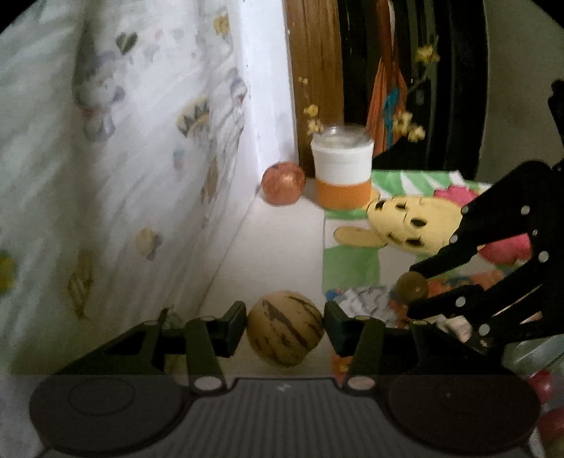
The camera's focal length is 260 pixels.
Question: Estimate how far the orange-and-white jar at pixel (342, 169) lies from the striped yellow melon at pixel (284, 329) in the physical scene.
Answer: 0.240 m

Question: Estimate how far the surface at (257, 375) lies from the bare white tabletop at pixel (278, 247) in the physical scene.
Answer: 0.162 m

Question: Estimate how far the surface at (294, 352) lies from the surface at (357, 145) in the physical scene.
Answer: 0.267 m

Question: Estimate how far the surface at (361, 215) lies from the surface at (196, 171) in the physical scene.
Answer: 0.258 m

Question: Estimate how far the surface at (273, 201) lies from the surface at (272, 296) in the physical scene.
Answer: 0.237 m

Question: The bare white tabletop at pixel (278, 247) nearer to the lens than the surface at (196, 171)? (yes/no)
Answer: No

